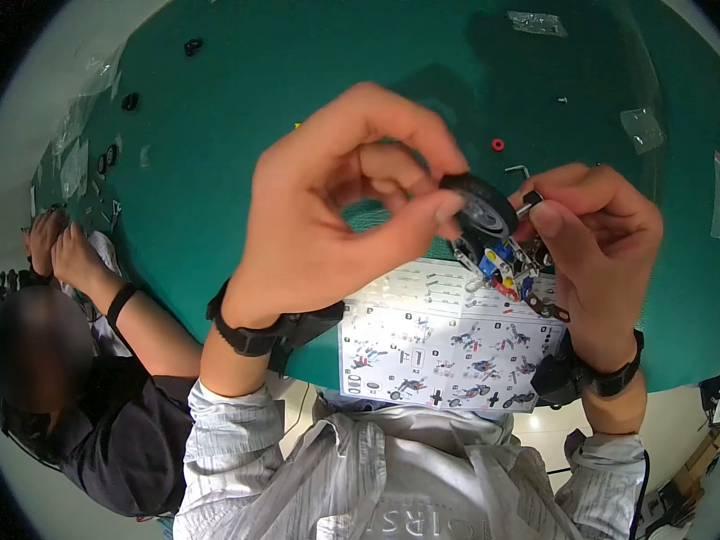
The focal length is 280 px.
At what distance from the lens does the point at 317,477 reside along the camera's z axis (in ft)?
0.86

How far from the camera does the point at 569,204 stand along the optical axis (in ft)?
0.30

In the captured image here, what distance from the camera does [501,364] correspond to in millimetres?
241

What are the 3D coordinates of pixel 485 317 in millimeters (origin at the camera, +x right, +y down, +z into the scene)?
(114, 42, 232)

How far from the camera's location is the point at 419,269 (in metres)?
0.24

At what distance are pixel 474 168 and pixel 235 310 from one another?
0.20 m

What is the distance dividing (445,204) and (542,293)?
10.2cm

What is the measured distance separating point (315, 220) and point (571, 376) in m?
0.22

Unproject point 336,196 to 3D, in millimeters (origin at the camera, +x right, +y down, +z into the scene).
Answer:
(-13, -40, 145)

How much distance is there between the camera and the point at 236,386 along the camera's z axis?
253 mm

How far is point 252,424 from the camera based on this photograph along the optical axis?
258 mm

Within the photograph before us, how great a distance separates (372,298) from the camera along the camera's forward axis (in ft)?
0.84

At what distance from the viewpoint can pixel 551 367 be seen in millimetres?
172

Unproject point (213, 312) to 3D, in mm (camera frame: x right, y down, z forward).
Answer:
(-106, 29, 178)

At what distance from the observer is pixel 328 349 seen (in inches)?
11.41
